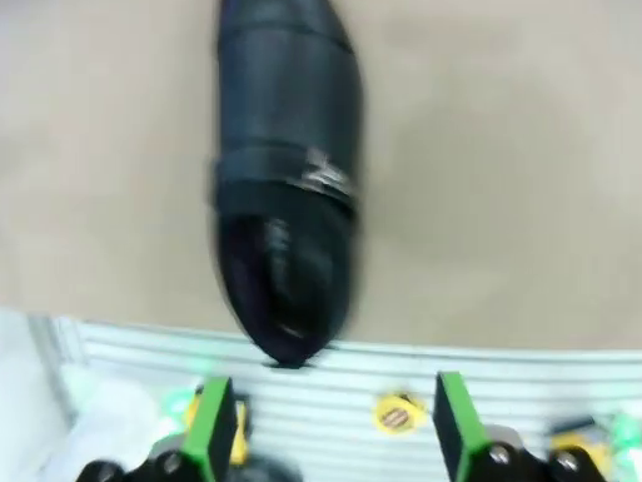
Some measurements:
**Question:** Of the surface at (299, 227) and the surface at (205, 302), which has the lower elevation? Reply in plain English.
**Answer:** Of the surface at (299, 227) and the surface at (205, 302), the surface at (205, 302) is lower.

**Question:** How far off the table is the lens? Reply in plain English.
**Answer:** The lens's height over the table is 30.6 cm.

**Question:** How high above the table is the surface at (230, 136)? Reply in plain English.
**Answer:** Measured up from the table, the surface at (230, 136) is at 7.0 cm.

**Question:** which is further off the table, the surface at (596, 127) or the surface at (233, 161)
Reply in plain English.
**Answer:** The one that's higher is the surface at (233, 161).

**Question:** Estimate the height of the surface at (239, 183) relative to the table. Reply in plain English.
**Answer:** The surface at (239, 183) is 8.9 cm above the table.

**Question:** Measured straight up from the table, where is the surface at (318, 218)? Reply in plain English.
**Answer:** Measured up from the table, the surface at (318, 218) is at 7.8 cm.

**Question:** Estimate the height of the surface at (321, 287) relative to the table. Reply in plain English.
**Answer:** Relative to the table, the height of the surface at (321, 287) is 8.3 cm.

